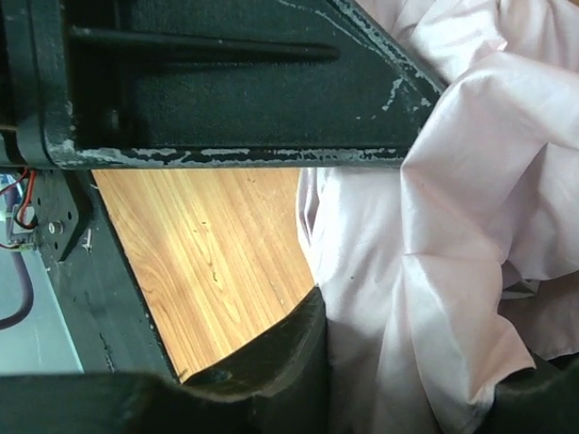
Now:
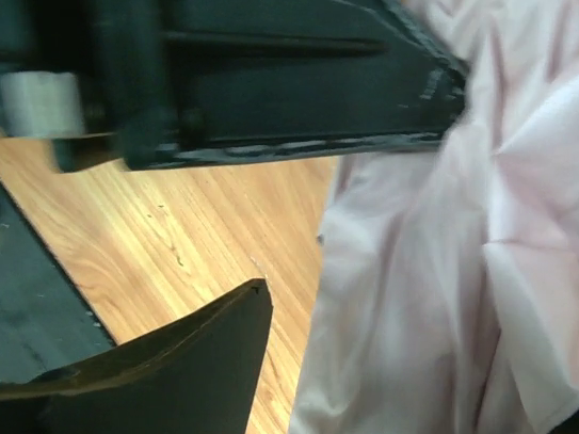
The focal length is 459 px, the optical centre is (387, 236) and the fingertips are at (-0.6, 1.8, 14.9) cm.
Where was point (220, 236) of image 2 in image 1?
[247, 256]
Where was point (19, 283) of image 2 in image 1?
[102, 280]
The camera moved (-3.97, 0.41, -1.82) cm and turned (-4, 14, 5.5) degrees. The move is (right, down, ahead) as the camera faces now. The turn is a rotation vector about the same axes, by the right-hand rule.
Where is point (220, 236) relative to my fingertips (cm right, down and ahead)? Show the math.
Same point in image 1: (247, 256)
Lens distortion: small
Without the rotation = (247, 256) rotated by (4, -14, -5.5) degrees = (114, 245)
Disparity in x = 114 - 220 = -106 px
Pixels from centre = 114 - 387 = -273 px
Depth = (focal length × move right - pixels from centre × move ahead) / disparity = (459 × (-3.97) - (-273) × (-1.82)) / (-106) = (-1822.23 - 496.86) / (-106) = -2319.09 / (-106) = 21.9 cm
Right of the camera = (x - centre x) × depth / focal length = (220 - 387) × 21.9 / 459 = -8.0 cm
Down from the camera = (y - centre y) × depth / focal length = (236 - 236) × 21.9 / 459 = 0.0 cm
Offset = (right, down, depth) - fingertips = (-8.0, 0.0, 21.9) - (-0.6, 1.8, 14.9) = (-7.4, -1.8, 7.0) cm
Between the fingers? no
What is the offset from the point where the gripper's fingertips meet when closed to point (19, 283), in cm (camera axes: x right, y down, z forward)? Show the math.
Same point in image 1: (102, 280)
Lens distortion: small
Without the rotation = (102, 280) rotated by (4, -14, -5.5) degrees = (-77, 293)
Disparity in x = -77 - 19 = -96 px
Pixels from centre = -77 - 387 = -464 px
Depth = (focal length × move right - pixels from centre × move ahead) / disparity = (459 × (-3.97) - (-464) × (-1.82)) / (-96) = (-1822.23 - 844.48) / (-96) = -2666.71 / (-96) = 27.8 cm
Right of the camera ≈ -22.6 cm
Down from the camera ≈ 2.9 cm
Offset = (right, down, depth) - fingertips = (-22.6, 2.9, 27.8) - (-0.6, 1.8, 14.9) = (-22.0, 1.1, 12.9) cm
Between the fingers? no
